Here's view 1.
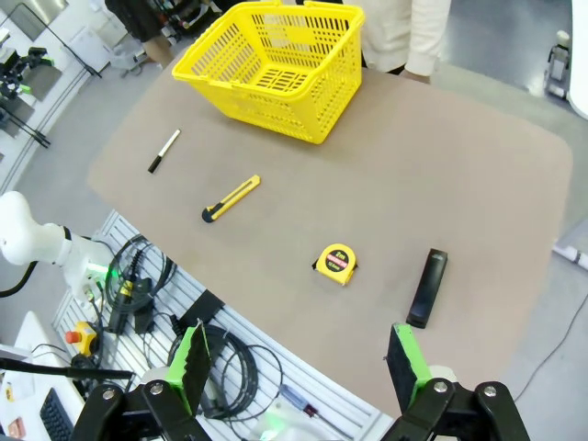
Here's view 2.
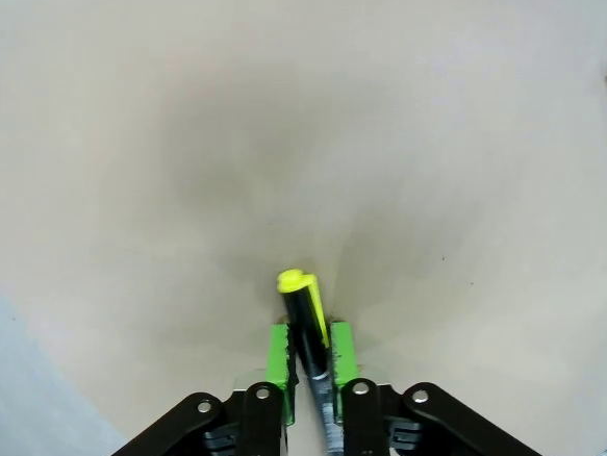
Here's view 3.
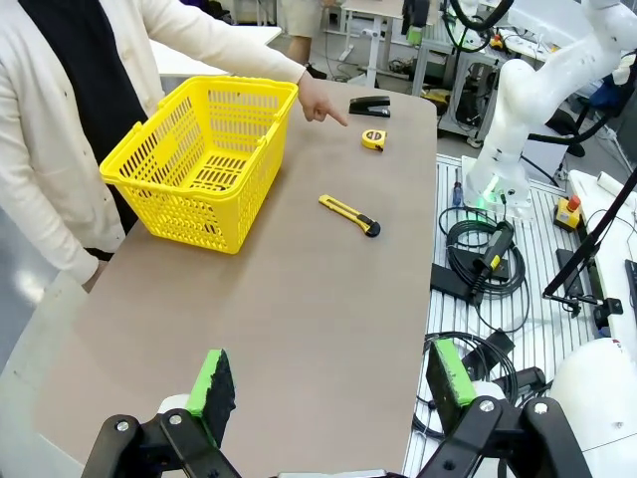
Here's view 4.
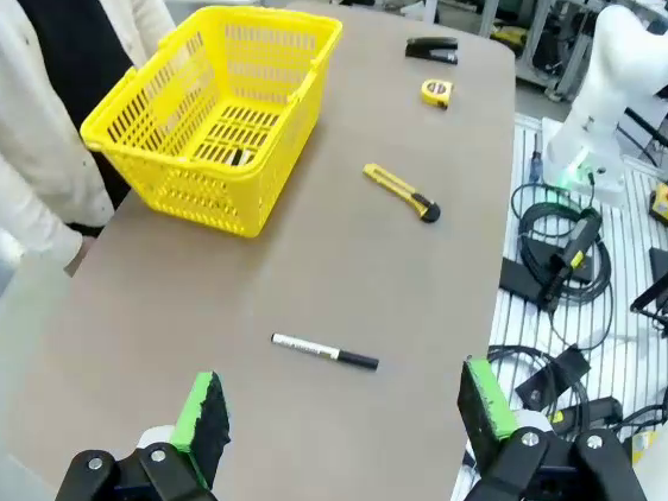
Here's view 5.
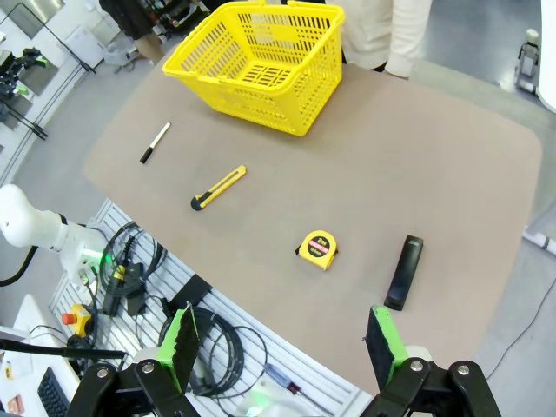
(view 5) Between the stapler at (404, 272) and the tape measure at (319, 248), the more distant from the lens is the tape measure.
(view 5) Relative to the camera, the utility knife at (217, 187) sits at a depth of 67 centimeters.
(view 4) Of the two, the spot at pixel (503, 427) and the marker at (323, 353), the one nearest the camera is the spot at pixel (503, 427).
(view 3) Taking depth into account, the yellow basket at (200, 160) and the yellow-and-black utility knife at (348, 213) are 37 centimeters apart.
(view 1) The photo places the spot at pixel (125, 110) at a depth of 263 centimeters.
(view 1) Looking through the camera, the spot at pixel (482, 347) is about 43 centimeters away.
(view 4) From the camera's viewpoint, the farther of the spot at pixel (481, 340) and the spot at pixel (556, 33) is the spot at pixel (556, 33).
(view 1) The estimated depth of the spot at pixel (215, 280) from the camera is 62 centimeters.
